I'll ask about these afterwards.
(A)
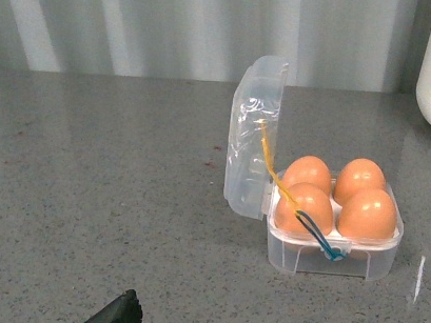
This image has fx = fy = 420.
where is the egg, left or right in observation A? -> Right
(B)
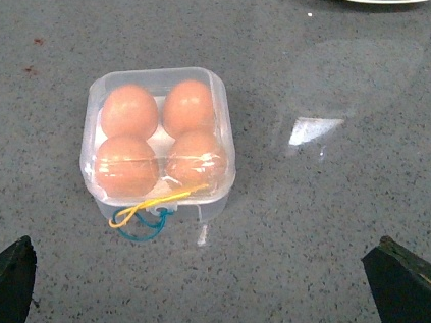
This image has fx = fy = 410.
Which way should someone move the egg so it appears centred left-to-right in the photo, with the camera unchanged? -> Right
